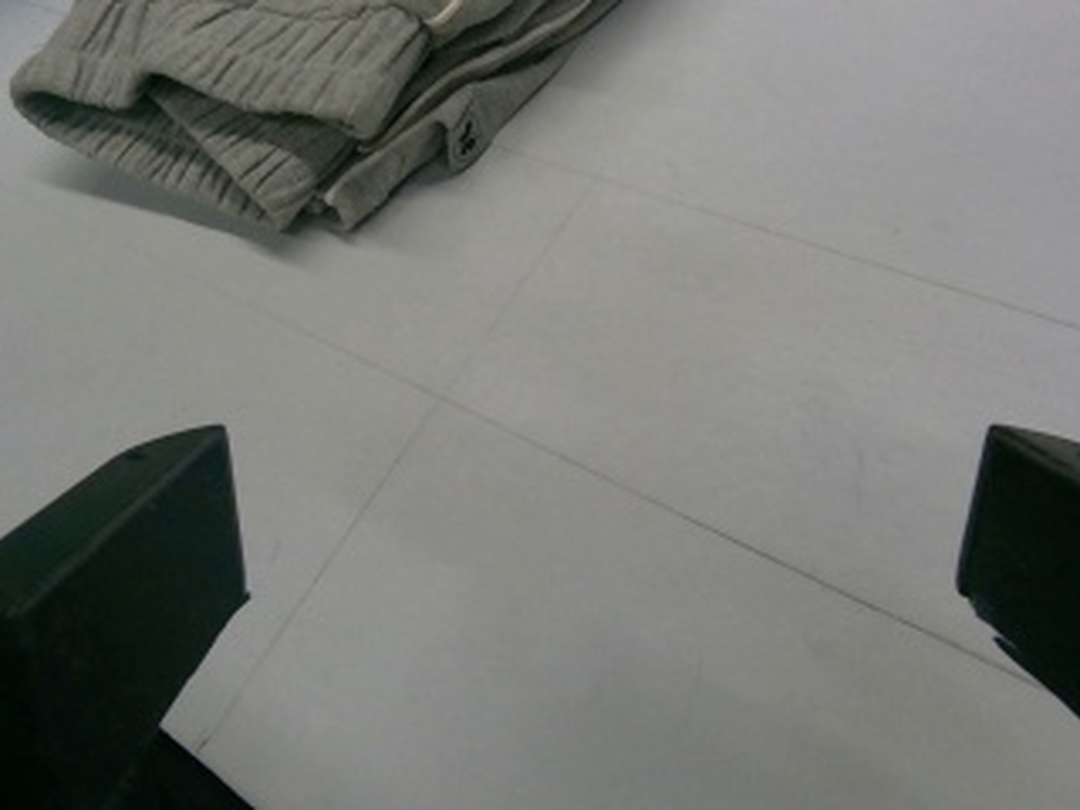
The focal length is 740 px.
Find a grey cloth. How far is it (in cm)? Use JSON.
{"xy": [275, 106], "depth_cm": 22.4}
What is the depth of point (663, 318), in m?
0.213
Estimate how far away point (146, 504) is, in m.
0.073
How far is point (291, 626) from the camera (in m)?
0.188
